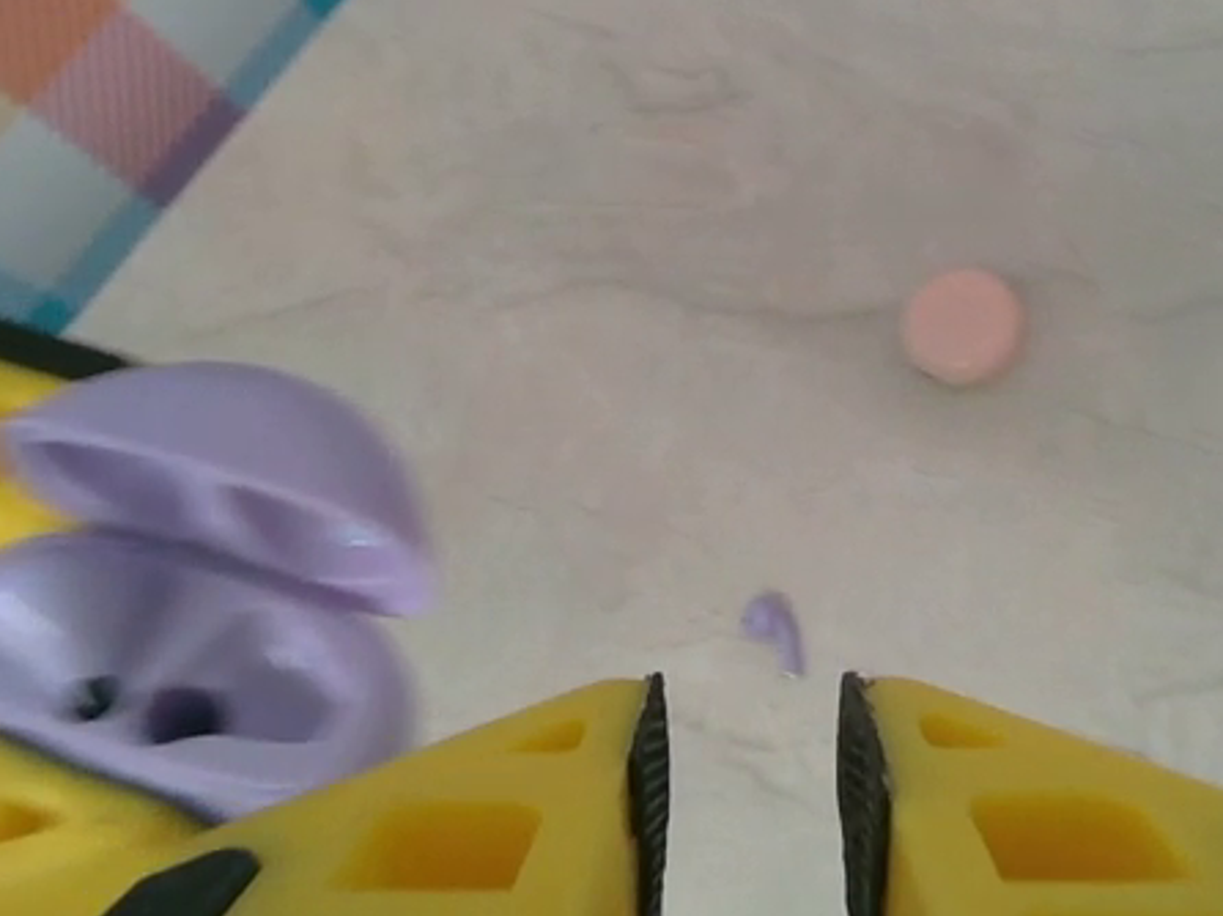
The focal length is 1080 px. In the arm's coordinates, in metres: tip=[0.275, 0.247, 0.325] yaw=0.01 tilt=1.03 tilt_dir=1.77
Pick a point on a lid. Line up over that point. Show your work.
Lid: pixel (242, 462)
Going straight down, the gripper lands at: (1036, 910)
Gap right in the picture ≈ -0.045 m
Gap up in the picture ≈ 0.024 m
Picture right, in the arm's axes = (cos(yaw), sin(yaw)) = (cos(0.01), sin(0.01)) = (1.000, 0.010)
Picture up, in the arm's axes = (-sin(yaw), cos(yaw)) = (-0.010, 1.000)
Move = gap right · picture right + gap up · picture up = -0.045 · (1.000, 0.010) + 0.024 · (-0.010, 1.000) = (-0.045, 0.024) m
Target = tip + move = (0.275, 0.247) + (-0.045, 0.024) = (0.230, 0.271) m
Distance to move = √((-0.045)² + 0.024²) = 0.051 m
Lined up before the move (within 0.02 m)? 0.051 ≥ 0.02, so no
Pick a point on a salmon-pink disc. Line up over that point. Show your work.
Salmon-pink disc: pixel (969, 316)
Going straight down, the gripper lands at: (1036, 910)
Gap right in the picture ≈ 0.006 m (measured parallel to the ground, though from here the point appears left of the landing spot)
Gap up in the picture ≈ 0.212 m
Picture right, in the arm's axes = (cos(yaw), sin(yaw)) = (cos(0.01), sin(0.01)) = (1.000, 0.010)
Picture up, in the arm's axes = (-sin(yaw), cos(yaw)) = (-0.010, 1.000)
Move = gap right · picture right + gap up · picture up = 0.006 · (1.000, 0.010) + 0.212 · (-0.010, 1.000) = (0.004, 0.212) m
Target = tip + move = (0.275, 0.247) + (0.004, 0.212) = (0.279, 0.459) m
Distance to move = √(0.004² + 0.212²) = 0.212 m
Lined up before the move (within 0.02 m)? 0.212 ≥ 0.02, so no
